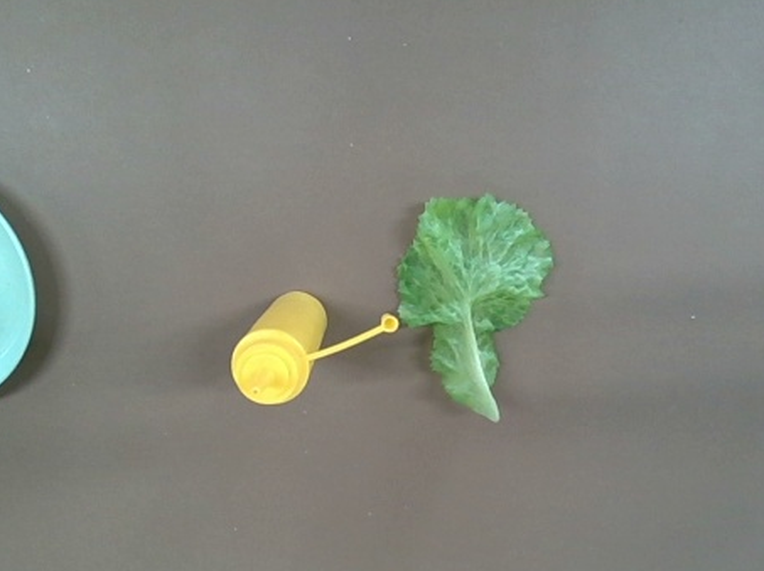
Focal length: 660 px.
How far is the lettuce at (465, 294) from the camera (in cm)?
50.4
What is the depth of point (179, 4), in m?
0.47
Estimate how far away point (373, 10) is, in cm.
46.4
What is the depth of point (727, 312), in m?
0.52
